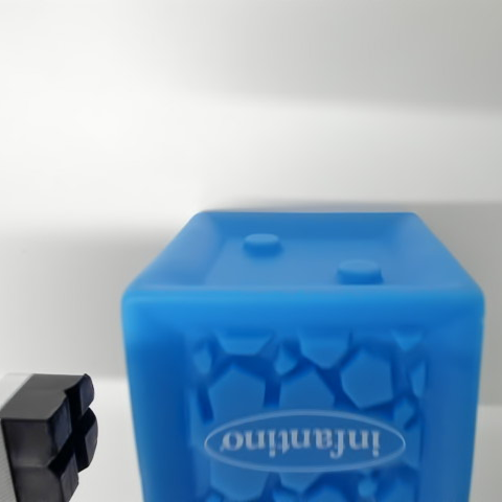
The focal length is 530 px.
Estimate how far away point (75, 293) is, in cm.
13.3
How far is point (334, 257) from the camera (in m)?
0.100
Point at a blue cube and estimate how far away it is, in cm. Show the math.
Location: (303, 347)
Endpoints: (127, 357), (480, 357)
Size in pixels = 480 − 127 = 353 px
Physical size ≈ 5.3 cm
Depth = focal length × physical size / size in pixels = 530 × 5.3 / 353 = 8.0 cm
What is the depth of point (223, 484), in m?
0.087
